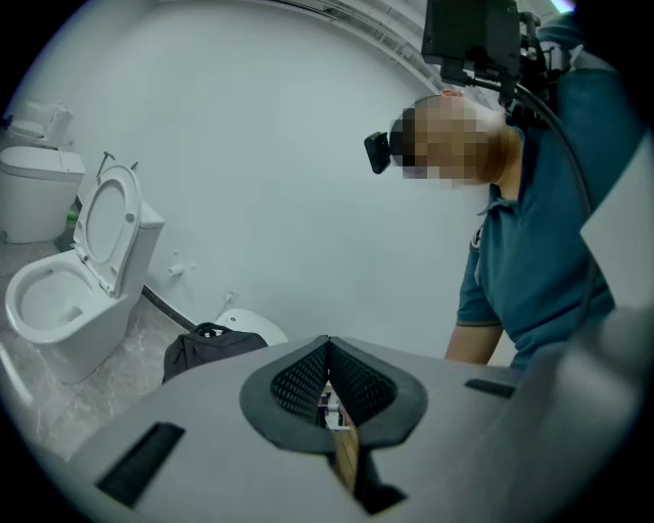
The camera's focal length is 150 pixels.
distance from camera to point (298,294): 893 millimeters
depth difference (point (353,303) farther than point (366,160)): 172 millimeters
camera range to point (246,161): 683 millimeters
point (327,244) or point (418,305) farther away: Point (418,305)
